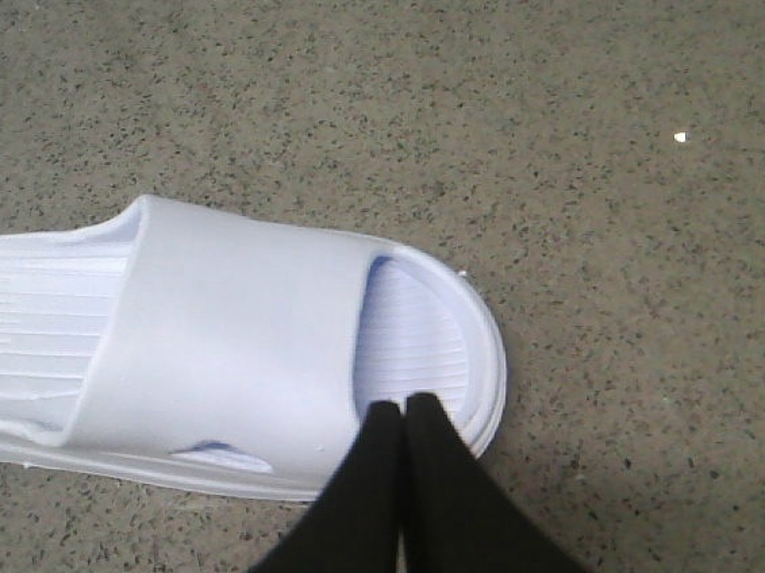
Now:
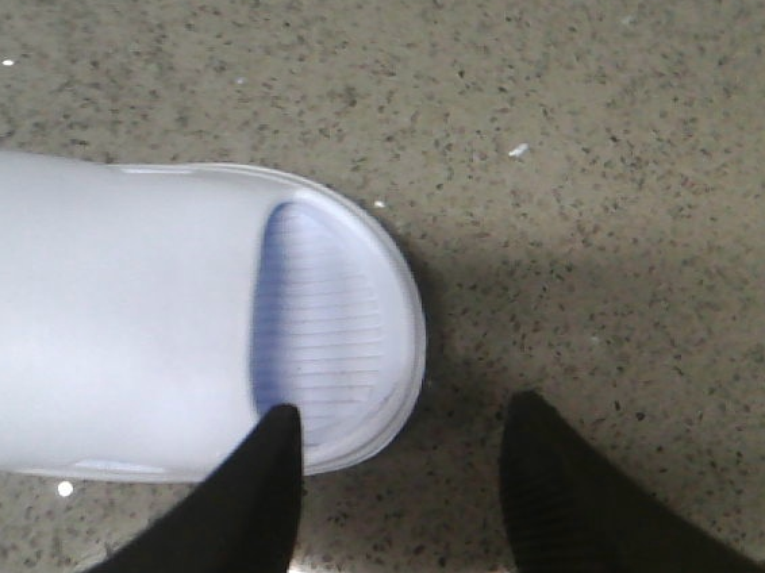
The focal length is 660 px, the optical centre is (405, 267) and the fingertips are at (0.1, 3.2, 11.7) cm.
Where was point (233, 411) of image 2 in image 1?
[337, 409]
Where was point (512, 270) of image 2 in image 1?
[585, 334]
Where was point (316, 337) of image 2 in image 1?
[407, 370]
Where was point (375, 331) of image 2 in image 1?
[459, 366]
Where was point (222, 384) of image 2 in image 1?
[329, 385]
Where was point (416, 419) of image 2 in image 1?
[494, 460]
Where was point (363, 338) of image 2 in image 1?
[448, 372]
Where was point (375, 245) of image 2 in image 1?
[461, 291]
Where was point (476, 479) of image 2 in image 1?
[552, 522]
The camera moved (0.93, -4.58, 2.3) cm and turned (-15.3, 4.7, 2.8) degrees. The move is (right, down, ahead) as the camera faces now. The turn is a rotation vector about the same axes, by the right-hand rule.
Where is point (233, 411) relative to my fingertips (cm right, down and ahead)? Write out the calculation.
Match in image 1: (337, 409)
Lens distortion: small
With the camera's turn undone = (337, 409) rotated by (15.3, -4.7, -2.8) degrees = (286, 236)
Disparity in y = 236 - 411 = -175 px
Pixels from centre = 236 - 267 = -31 px
Depth = (focal length * move down - pixels from centre * move ahead) / disparity = (660 * (-4.58) - (-31) * 2.3) / (-175) = (-3022.8 - (-71.3)) / (-175) = -2951.5 / (-175) = 16.9 cm
Right of the camera = (x - centre x) * depth / focal length = (233 - 405) * 16.9 / 660 = -4.4 cm
Down from the camera = (y - centre y) * depth / focal length = (411 - 267) * 16.9 / 660 = 3.7 cm
Offset = (right, down, depth) - fingertips = (-4.4, 3.7, 16.9) - (0.1, 3.2, 11.7) = (-4.5, 0.5, 5.2) cm
Between the fingers? no
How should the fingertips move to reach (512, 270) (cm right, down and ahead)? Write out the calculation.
Match in image 1: (585, 334)
Lens distortion: small
With the camera's turn undone = (585, 334) rotated by (15.3, -4.7, -2.8) degrees = (528, 149)
Disparity in y = 149 - 270 = -121 px
Pixels from centre = 149 - 267 = -118 px
Depth = (focal length * move down - pixels from centre * move ahead) / disparity = (660 * (-4.58) - (-118) * 2.3) / (-121) = (-3022.8 - (-271.4)) / (-121) = -2751.4 / (-121) = 22.7 cm
Right of the camera = (x - centre x) * depth / focal length = (512 - 405) * 22.7 / 660 = 3.7 cm
Down from the camera = (y - centre y) * depth / focal length = (270 - 267) * 22.7 / 660 = 0.1 cm
Offset = (right, down, depth) - fingertips = (3.7, 0.1, 22.7) - (0.1, 3.2, 11.7) = (3.6, -3.1, 11.0) cm
Between the fingers? no
